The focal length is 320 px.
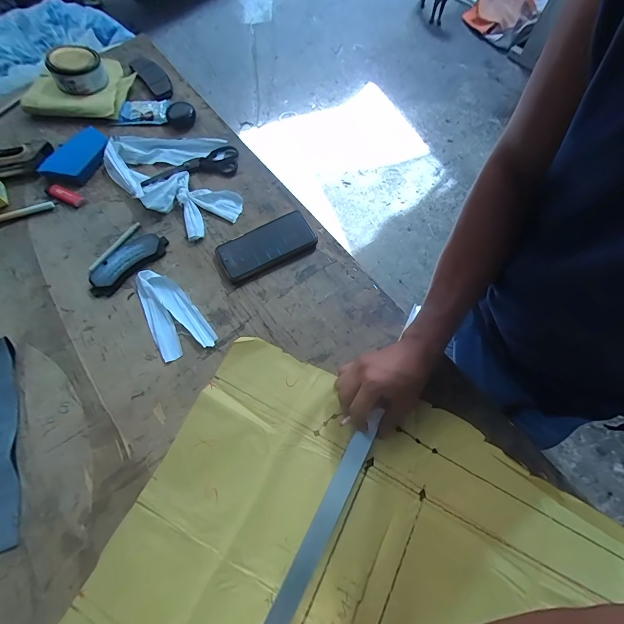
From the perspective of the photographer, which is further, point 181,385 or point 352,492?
point 181,385

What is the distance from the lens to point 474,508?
40.4 cm

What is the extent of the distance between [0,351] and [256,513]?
18.35 inches

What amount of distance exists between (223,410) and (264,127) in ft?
6.358

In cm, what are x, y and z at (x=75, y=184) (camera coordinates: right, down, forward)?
(-46.7, -25.1, 63.6)

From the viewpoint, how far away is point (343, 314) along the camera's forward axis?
0.518m

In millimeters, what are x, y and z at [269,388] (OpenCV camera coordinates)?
(-62, 112, 470)

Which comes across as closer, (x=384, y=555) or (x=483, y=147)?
(x=384, y=555)

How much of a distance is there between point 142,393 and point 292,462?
24.5cm

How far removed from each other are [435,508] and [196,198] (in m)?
0.629

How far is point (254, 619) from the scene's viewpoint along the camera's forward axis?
1.205ft

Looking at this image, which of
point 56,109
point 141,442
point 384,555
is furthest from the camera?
point 56,109

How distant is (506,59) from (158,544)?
292.6 cm

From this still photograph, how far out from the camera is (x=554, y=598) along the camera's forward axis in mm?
358

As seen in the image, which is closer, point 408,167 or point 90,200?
point 90,200

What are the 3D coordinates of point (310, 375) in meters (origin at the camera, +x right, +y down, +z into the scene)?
(-0.003, 0.094, 0.478)

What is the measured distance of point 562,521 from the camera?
394 mm

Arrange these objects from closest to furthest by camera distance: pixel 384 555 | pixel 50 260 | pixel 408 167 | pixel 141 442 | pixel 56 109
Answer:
pixel 384 555 < pixel 141 442 < pixel 50 260 < pixel 56 109 < pixel 408 167

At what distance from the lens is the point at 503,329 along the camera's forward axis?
0.423 meters

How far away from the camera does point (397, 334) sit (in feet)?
1.651

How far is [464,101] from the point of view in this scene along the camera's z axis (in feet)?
6.304

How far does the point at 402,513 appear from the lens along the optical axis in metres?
0.402

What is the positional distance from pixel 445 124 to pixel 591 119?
1.993 m
